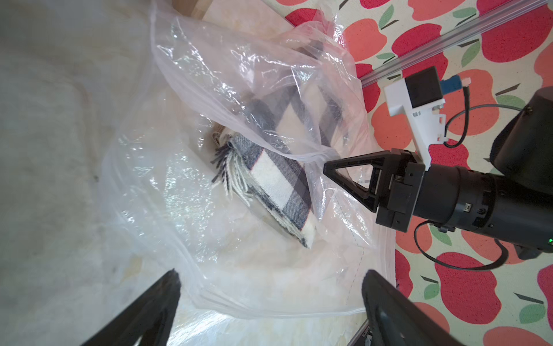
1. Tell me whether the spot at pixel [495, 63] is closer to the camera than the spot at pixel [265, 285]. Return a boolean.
False
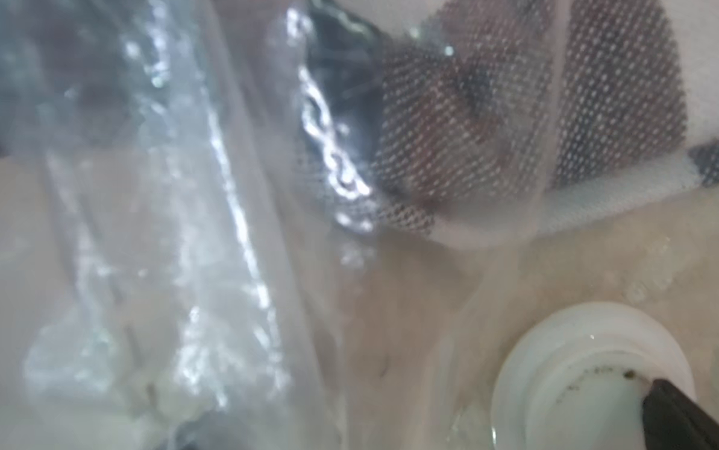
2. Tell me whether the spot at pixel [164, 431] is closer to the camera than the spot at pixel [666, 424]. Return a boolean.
False
